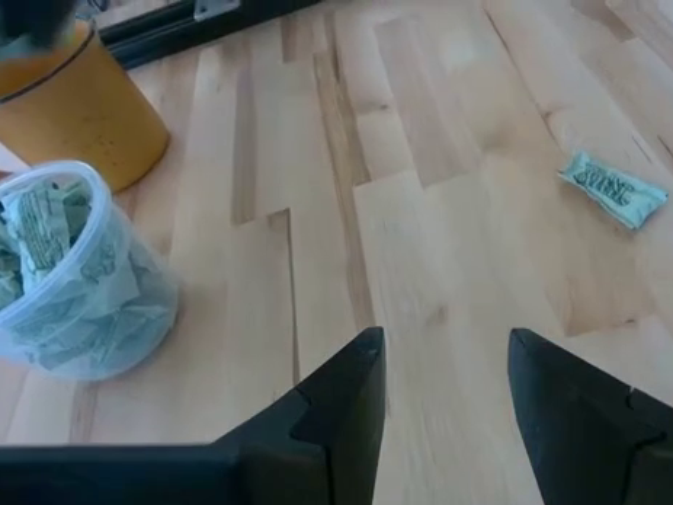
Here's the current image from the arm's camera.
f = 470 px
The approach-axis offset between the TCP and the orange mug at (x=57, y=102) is 22.6 centimetres.
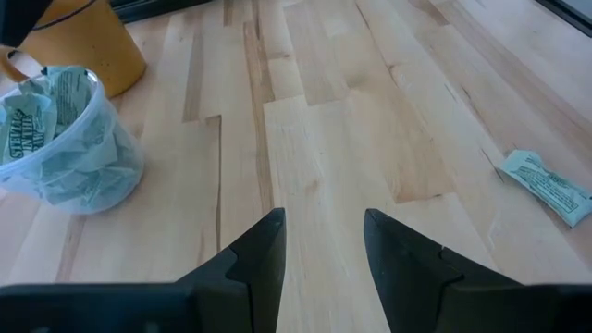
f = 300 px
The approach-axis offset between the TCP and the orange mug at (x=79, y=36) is 23.1 centimetres.
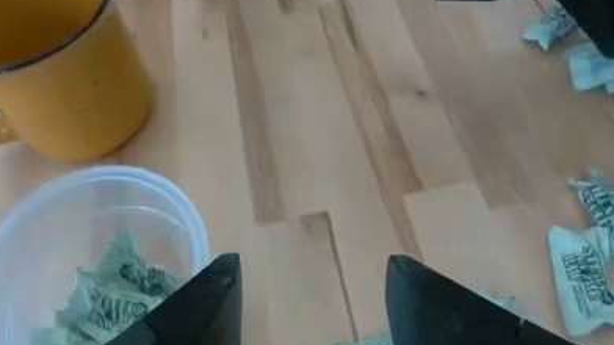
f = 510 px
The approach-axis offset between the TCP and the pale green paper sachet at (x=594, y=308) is 10.8 centimetres.
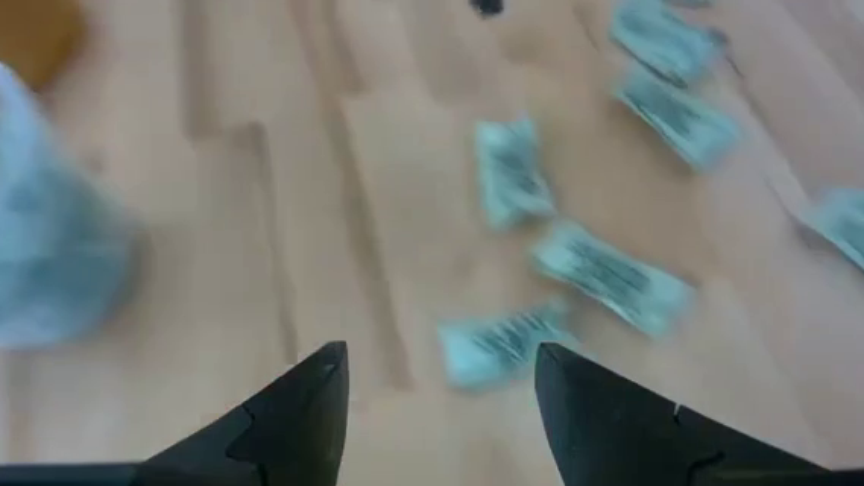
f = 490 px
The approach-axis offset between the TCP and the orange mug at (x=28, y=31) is 20.7 centimetres.
